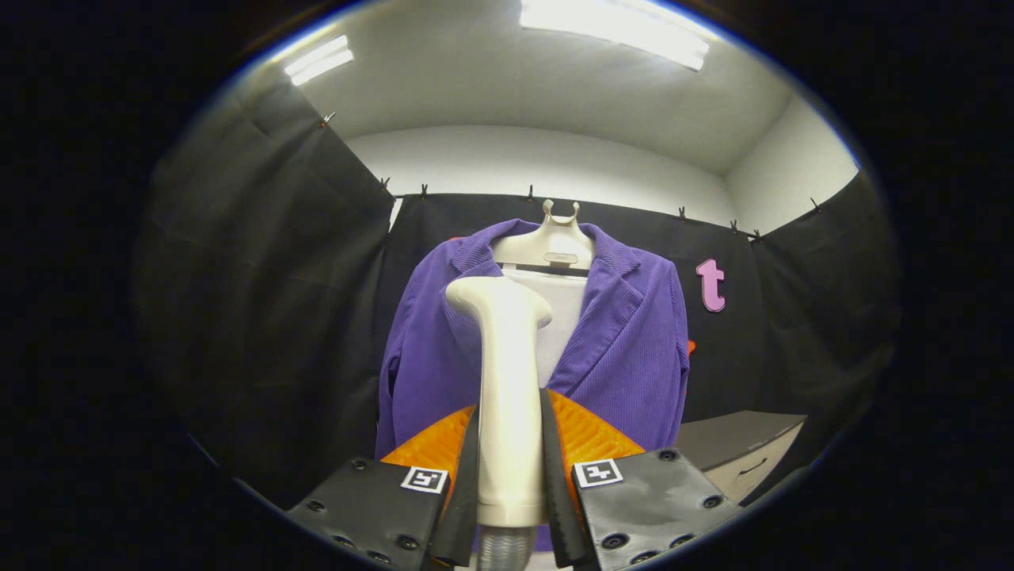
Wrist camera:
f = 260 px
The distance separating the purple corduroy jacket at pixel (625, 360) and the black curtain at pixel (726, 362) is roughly 105 cm.
